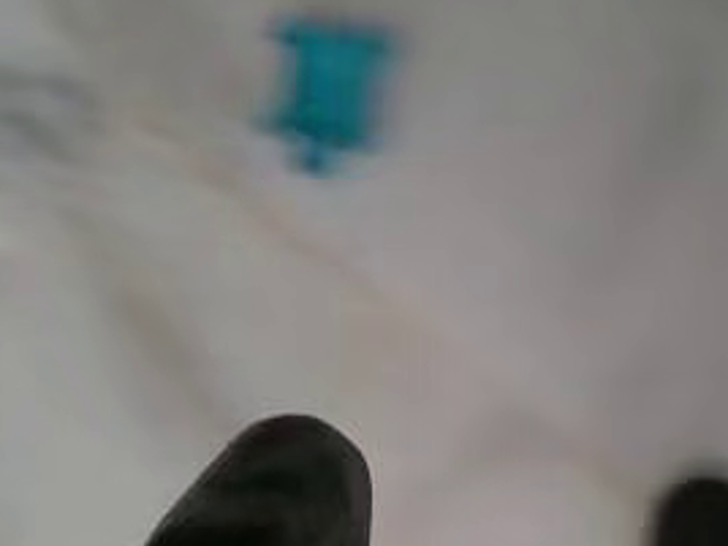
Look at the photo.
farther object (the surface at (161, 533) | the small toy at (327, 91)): The small toy at (327, 91).
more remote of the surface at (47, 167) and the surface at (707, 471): The surface at (47, 167).
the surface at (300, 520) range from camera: 79 mm.
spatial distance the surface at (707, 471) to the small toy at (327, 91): 306 mm.
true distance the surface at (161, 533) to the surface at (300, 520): 9 mm.
